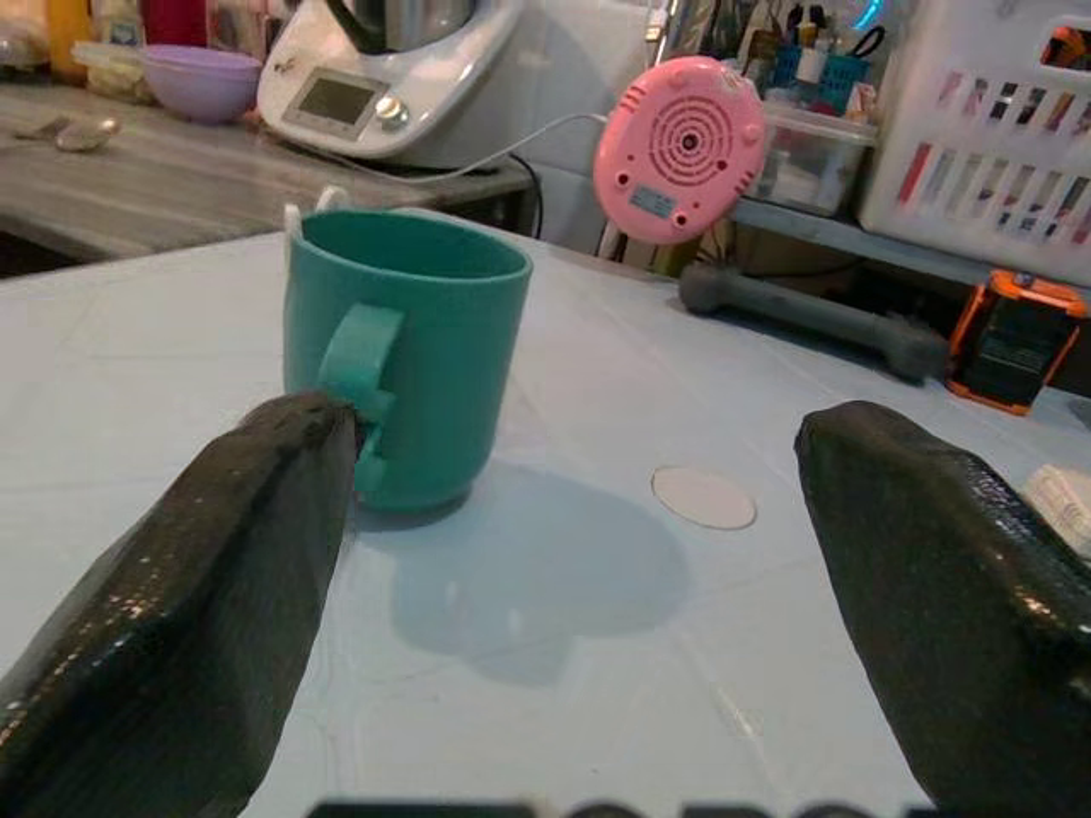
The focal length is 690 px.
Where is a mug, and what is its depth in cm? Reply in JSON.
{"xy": [403, 302], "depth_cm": 19.8}
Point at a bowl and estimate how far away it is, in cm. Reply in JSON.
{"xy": [202, 84], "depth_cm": 84.8}
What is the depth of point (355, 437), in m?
0.100
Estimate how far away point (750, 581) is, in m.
0.263
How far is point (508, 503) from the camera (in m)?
0.276
